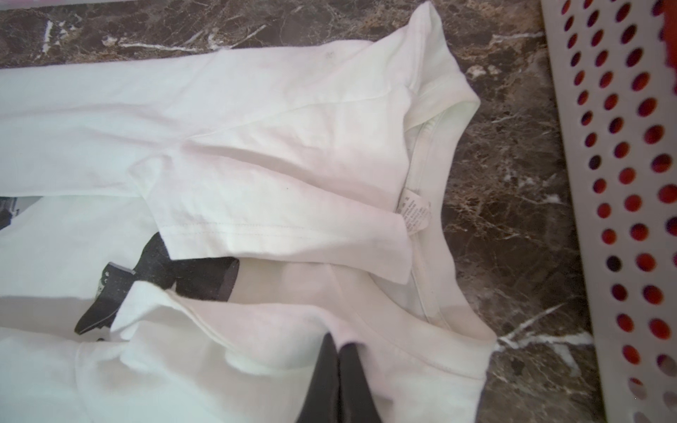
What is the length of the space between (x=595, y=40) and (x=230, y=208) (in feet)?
0.837

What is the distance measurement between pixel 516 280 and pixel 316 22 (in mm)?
258

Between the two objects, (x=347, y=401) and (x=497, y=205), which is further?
(x=497, y=205)

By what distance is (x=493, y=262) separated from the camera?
0.163 metres

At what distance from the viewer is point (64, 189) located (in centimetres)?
18.4

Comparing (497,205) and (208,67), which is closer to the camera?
(497,205)

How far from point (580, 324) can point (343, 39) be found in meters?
0.266

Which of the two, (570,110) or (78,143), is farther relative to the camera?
(78,143)

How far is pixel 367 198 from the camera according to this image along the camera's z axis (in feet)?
0.523

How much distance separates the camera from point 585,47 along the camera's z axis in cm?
15.9

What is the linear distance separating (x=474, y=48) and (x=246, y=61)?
19.4 centimetres

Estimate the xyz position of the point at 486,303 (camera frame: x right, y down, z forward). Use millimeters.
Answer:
(100, 56, 157)

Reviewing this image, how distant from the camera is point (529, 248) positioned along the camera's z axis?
0.163 meters

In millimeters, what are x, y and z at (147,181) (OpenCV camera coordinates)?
(-132, -20, 167)

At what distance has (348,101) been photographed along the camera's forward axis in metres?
0.173

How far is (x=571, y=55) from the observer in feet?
0.559

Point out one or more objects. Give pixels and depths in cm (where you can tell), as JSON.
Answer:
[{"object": "collar", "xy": [440, 146], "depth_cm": 17.7}, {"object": "white perforated basket", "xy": [623, 146]}]

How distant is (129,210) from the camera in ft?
0.586
